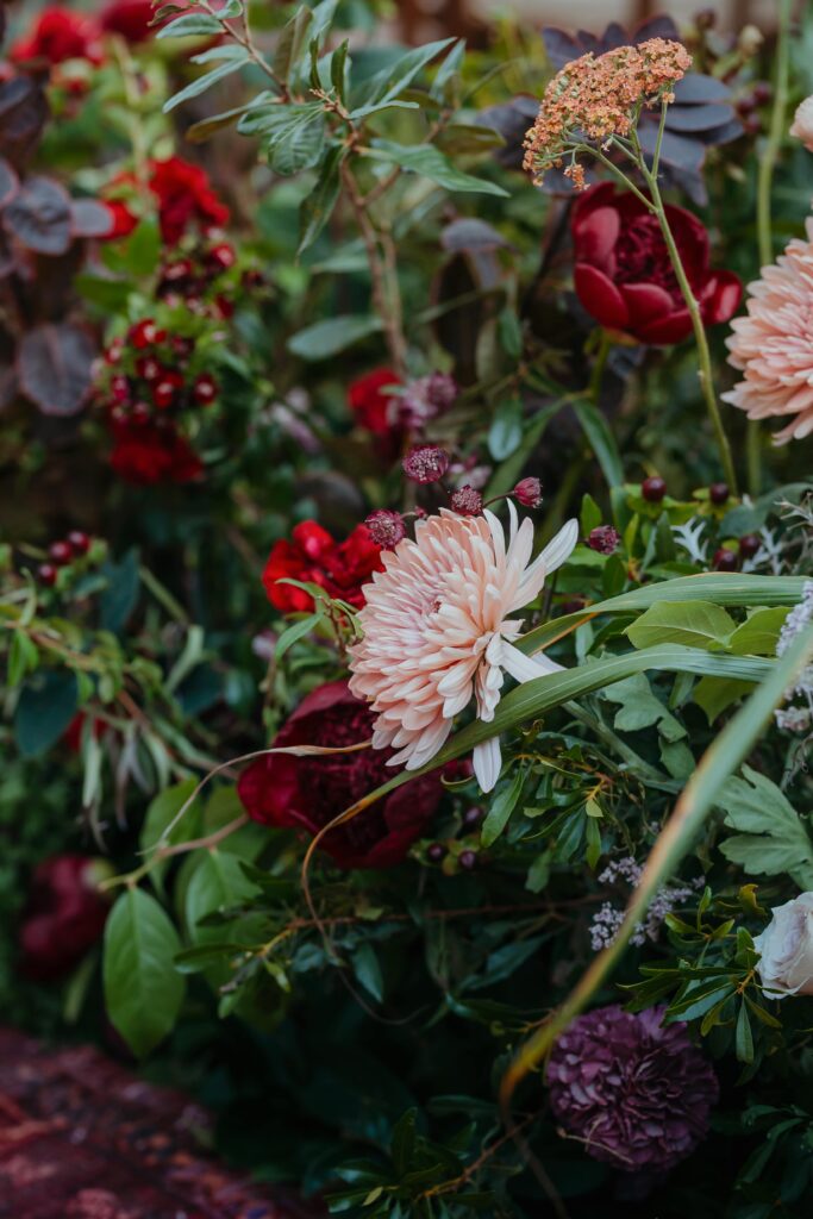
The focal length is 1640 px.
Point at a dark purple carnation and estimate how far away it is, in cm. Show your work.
Location: (631, 1087)
Edges: (563, 1032), (698, 1144)
Apparent size = sqrt((698 - 563)^2 + (1144 - 1032)^2) = 175 px
Actual size ≈ 6.5 cm
Distance from the camera = focal length * actual size / apparent size = 1640 * 6.5 / 175 = 60.9 cm
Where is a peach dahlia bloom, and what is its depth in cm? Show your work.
Location: (450, 630)
Edges: (392, 764), (508, 501)
Apparent size = sqrt((508 - 392)^2 + (764 - 501)^2) = 287 px
Actual size ≈ 9.9 cm
Distance from the camera = focal length * actual size / apparent size = 1640 * 9.9 / 287 = 56.6 cm
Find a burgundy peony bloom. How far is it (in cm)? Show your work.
Location: (338, 783)
Edges: (276, 735), (411, 843)
Apparent size = sqrt((411 - 276)^2 + (843 - 735)^2) = 173 px
Actual size ≈ 6.7 cm
Distance from the camera = focal length * actual size / apparent size = 1640 * 6.7 / 173 = 63.5 cm
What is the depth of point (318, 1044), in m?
0.801
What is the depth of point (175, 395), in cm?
82.2
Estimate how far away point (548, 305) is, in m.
0.770
